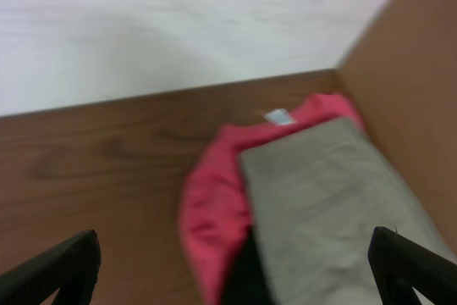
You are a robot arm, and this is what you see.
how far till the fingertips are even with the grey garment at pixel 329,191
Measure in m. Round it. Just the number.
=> 0.27
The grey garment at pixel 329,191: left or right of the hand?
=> right
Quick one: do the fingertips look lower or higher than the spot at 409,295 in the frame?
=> Higher
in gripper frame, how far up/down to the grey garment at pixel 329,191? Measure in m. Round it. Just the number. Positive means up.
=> -0.15
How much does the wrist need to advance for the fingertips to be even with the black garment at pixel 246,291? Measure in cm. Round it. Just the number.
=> 16
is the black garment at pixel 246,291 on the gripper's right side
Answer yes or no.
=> Yes
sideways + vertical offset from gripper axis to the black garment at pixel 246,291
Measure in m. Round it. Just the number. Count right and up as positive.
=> (0.02, -0.22)
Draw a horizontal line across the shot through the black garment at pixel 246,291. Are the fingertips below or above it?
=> Above
